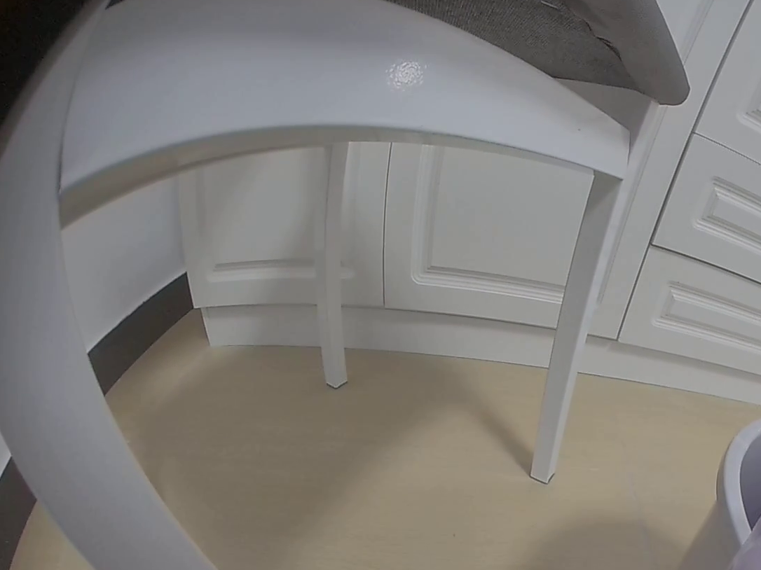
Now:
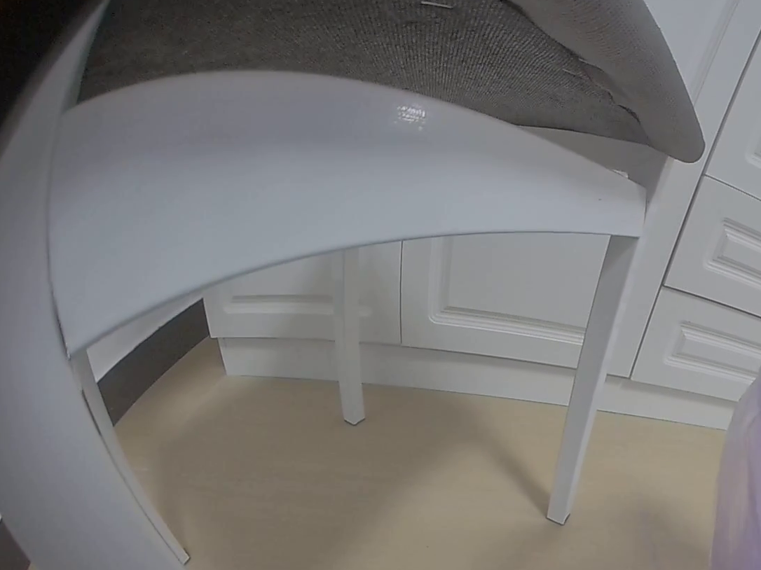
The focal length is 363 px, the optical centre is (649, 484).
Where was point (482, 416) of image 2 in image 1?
[466, 378]
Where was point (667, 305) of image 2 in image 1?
[655, 265]
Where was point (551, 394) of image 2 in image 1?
[534, 356]
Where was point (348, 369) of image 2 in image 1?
[329, 331]
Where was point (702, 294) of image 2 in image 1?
[691, 254]
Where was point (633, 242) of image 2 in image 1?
[616, 184]
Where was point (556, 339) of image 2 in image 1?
[539, 298]
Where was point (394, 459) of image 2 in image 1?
[376, 421]
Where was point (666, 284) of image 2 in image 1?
[655, 243]
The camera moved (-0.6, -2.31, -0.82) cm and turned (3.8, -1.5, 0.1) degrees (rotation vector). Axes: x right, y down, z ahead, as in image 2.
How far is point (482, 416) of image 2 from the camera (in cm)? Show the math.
Same point in image 1: (466, 378)
Lens distortion: too large to triangulate
Estimated depth ≈ 58.2 cm
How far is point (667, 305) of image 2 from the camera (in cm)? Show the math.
Same point in image 1: (655, 265)
Lens distortion: too large to triangulate
Estimated depth ≈ 56.8 cm
